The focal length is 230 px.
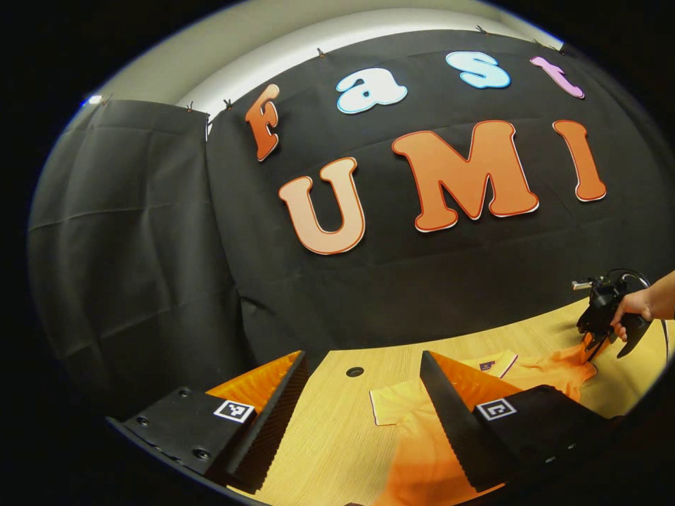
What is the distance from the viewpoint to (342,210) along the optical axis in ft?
1.984

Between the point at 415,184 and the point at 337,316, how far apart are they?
0.500 meters

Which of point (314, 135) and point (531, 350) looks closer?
point (531, 350)

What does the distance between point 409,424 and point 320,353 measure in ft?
1.753

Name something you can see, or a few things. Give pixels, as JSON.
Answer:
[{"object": "table", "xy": [334, 435]}, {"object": "black cloth wall", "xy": [144, 246]}]

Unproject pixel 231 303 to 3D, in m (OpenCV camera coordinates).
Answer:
(-0.398, 0.210, 0.753)

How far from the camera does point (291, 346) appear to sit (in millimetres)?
763

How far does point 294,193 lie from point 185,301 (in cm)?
55.2

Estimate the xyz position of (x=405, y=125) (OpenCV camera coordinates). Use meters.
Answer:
(0.169, -0.388, 0.488)

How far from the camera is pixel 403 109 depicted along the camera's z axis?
477 millimetres

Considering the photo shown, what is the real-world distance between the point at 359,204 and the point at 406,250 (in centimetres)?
18.5

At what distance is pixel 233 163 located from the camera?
0.741m

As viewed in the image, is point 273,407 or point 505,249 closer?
point 273,407

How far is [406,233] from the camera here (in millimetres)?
555

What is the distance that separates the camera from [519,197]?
1.353 ft

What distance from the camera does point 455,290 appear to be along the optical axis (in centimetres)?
53.5

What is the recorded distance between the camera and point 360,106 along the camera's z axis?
515 mm
